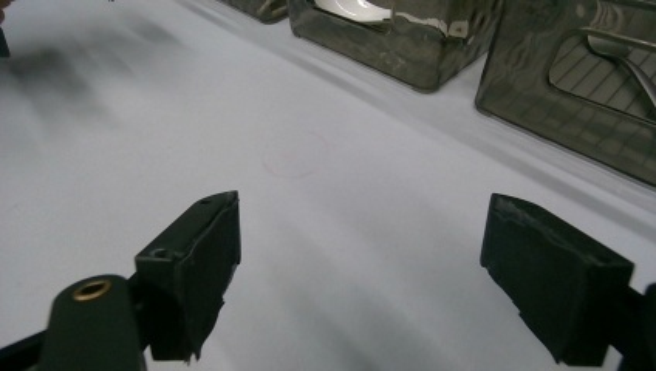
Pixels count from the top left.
Prompt: From where this photo was taken, how far away is the smoky bins at (573,93)? Give it in inches. Round it.
Response: 6

Prompt: How far does the spot at pixel (79,217) lie from the point of view of this shot? Give it in inches. Round it.
Response: 7

Prompt: What's the distance to the spot at pixel (81,206) from the camera position? Give it in inches. Round it.
Response: 7

Prompt: Give me the range from the camera to the spot at pixel (356,16). Give it in inches. Round it.
Response: 11

Prompt: Range to the spot at pixel (113,254)? Give it in inches. Round it.
Response: 6

Prompt: What's the camera's distance to the spot at pixel (53,286)? Give it in inches. Round it.
Response: 6

Prompt: I'd like to know the distance between the spot at pixel (81,206) and the smoky bins at (573,93). Give it in inches. Round it.
Response: 10

